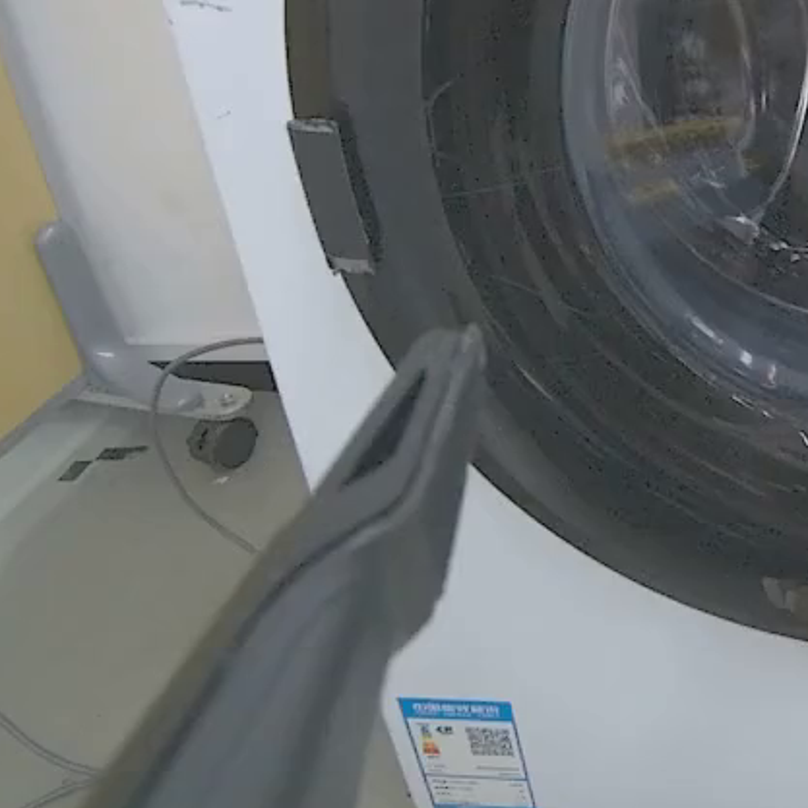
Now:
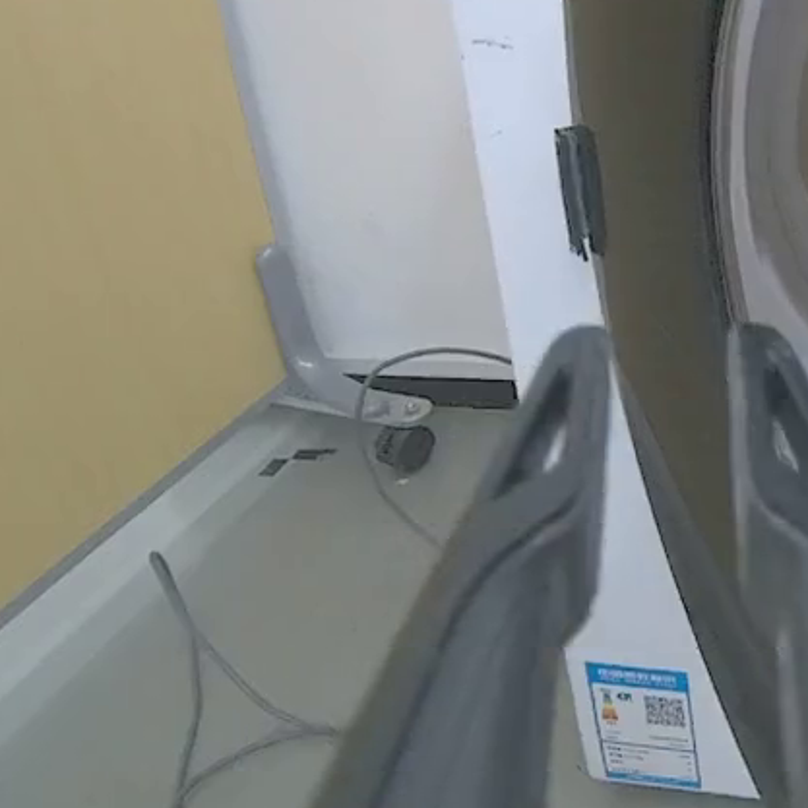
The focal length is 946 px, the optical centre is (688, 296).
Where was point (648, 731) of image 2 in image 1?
[473, 762]
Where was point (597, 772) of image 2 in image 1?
[423, 804]
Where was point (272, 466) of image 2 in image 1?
[72, 469]
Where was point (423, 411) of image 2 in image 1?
[241, 402]
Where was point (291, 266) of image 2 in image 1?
[79, 245]
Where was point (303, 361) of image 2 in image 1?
[101, 350]
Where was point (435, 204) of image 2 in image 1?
hidden
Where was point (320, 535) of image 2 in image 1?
[125, 547]
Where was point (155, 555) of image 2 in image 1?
out of view
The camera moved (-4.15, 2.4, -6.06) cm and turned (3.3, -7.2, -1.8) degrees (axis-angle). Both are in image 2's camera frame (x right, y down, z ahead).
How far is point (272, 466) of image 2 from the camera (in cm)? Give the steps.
Match in image 1: (72, 469)
Lens distortion: too large to triangulate
Depth ≈ 114.1 cm
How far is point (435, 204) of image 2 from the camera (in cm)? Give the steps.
Match in image 1: hidden, so can't triangulate
Depth ≈ 109.3 cm
